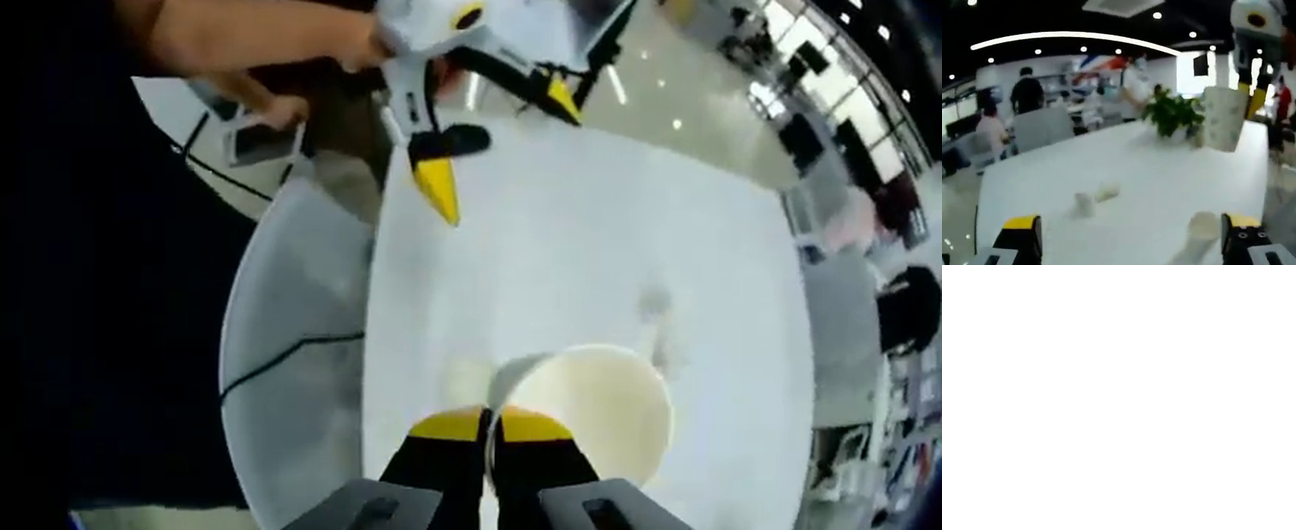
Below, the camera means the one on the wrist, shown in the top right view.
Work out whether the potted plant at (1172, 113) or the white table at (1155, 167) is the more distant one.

The potted plant.

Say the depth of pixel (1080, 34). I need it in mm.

Around 3236 millimetres.

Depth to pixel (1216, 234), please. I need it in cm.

Around 19.8 centimetres.

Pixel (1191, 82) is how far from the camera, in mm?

Around 5586 millimetres.

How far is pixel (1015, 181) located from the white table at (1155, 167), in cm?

Around 64.5 centimetres.

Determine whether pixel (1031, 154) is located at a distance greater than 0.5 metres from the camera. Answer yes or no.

Yes.

